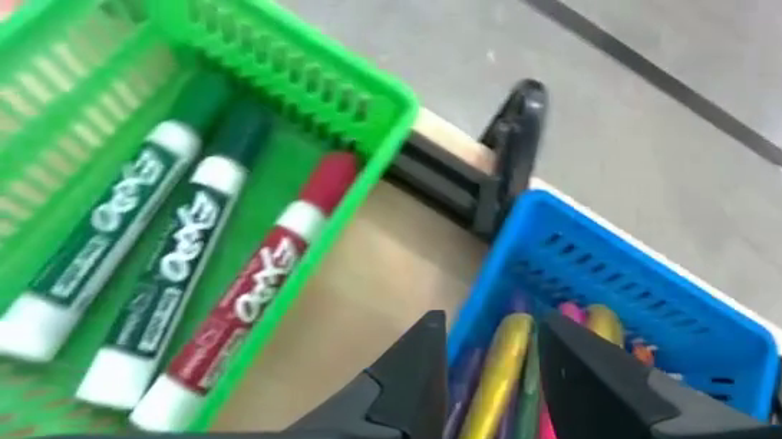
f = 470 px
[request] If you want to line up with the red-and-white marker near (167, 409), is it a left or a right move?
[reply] left
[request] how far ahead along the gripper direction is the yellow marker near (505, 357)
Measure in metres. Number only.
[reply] 0.063
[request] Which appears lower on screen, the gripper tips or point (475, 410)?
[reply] point (475, 410)
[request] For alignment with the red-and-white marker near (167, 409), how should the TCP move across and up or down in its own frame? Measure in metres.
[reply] left by 0.104, down by 0.044
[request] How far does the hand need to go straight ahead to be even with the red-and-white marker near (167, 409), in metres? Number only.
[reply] 0.027
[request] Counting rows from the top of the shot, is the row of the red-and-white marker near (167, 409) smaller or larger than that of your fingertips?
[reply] larger
